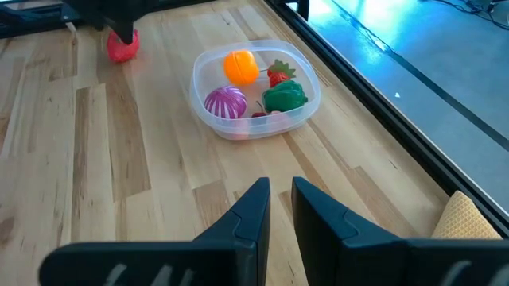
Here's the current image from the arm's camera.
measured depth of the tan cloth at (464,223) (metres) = 0.253
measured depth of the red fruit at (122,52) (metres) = 0.437
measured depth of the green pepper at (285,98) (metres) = 0.344
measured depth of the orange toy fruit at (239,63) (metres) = 0.373
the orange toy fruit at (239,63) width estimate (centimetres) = 4.8
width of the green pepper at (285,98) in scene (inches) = 2.2
